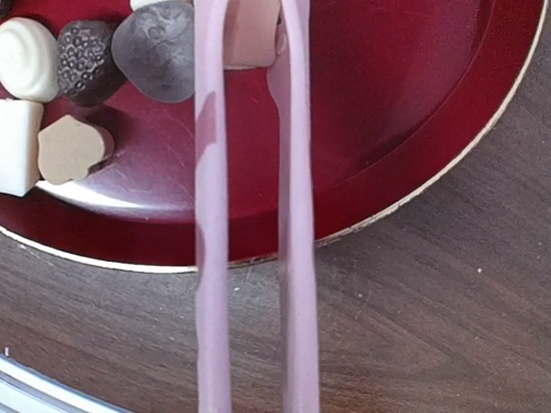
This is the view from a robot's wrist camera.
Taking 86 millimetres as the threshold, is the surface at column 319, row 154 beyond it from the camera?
Yes.
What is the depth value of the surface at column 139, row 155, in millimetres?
137
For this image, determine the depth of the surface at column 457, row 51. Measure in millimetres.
135
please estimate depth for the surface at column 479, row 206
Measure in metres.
0.16
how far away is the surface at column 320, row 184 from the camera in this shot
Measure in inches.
6
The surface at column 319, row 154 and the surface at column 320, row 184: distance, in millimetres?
12
